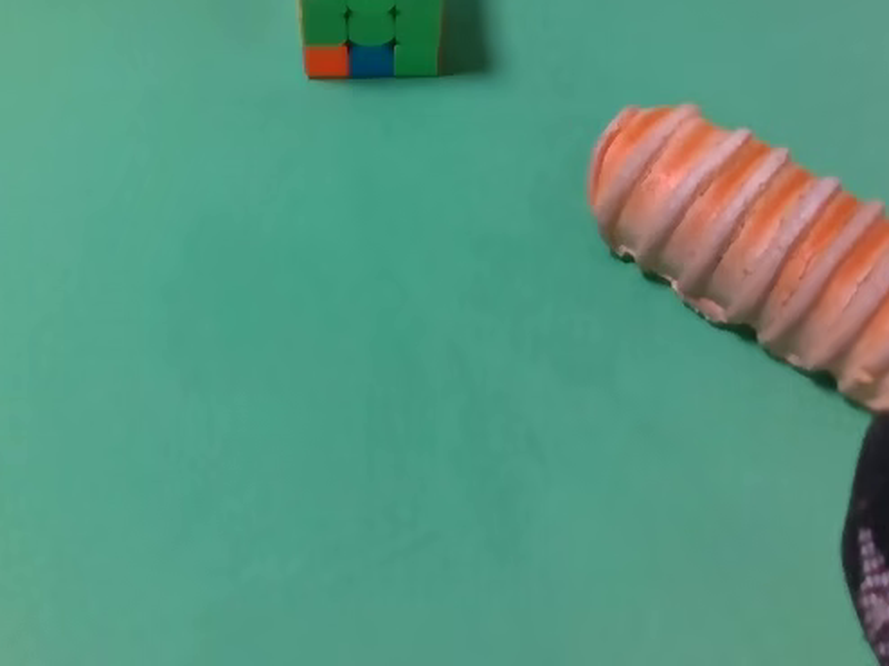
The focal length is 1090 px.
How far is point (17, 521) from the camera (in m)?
0.112
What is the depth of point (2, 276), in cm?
40.5
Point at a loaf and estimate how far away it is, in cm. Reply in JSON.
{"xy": [763, 243], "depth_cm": 35.7}
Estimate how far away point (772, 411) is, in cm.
36.7
